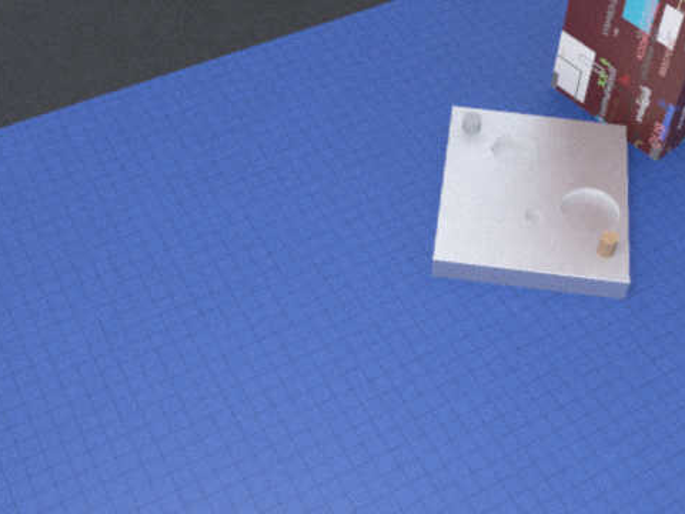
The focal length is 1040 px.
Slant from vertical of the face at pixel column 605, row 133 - 90 deg
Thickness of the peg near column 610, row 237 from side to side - 0.01 meters
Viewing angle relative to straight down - 38 deg
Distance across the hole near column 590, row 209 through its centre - 0.04 meters
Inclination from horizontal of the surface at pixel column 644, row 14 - 90 deg
